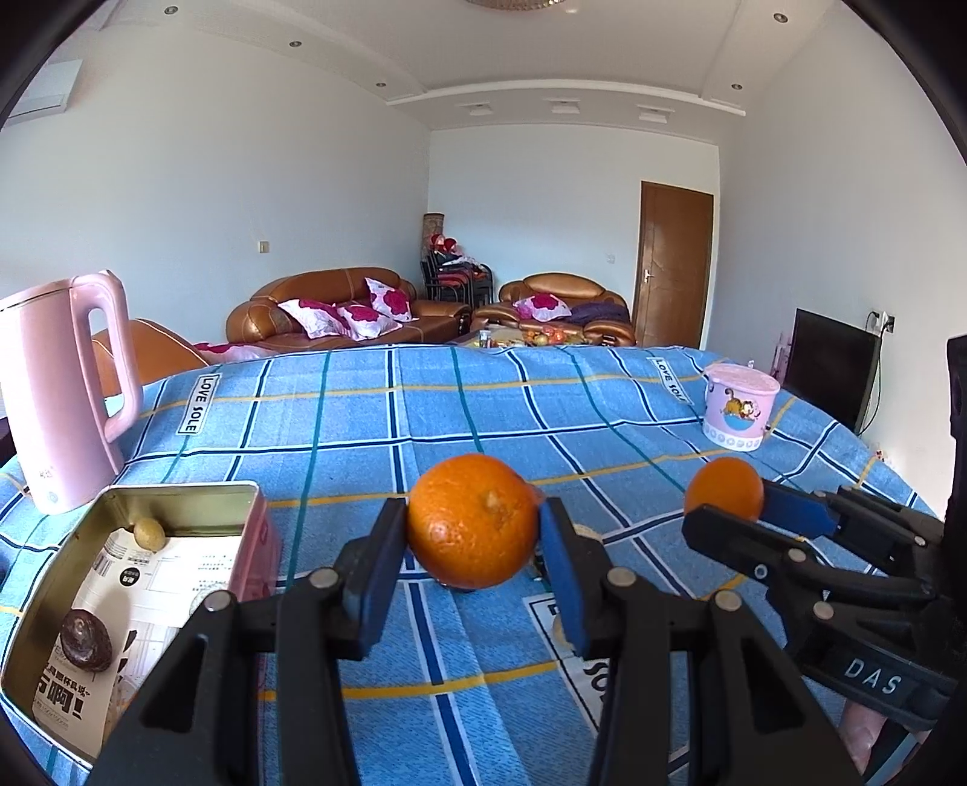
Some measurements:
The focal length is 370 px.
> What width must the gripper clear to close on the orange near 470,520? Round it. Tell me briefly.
Around 4 cm, I'd say.
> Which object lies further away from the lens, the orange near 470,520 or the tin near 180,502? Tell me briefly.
the tin
